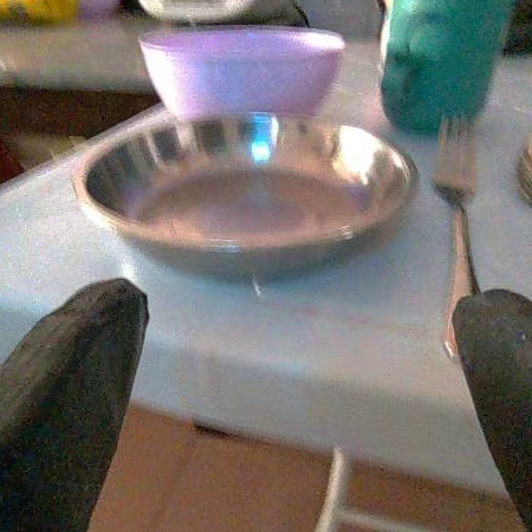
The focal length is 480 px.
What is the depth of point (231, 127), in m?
0.286
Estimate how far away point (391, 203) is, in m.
0.206
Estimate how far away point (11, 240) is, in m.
0.226
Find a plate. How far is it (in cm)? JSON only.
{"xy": [245, 194], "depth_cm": 26.4}
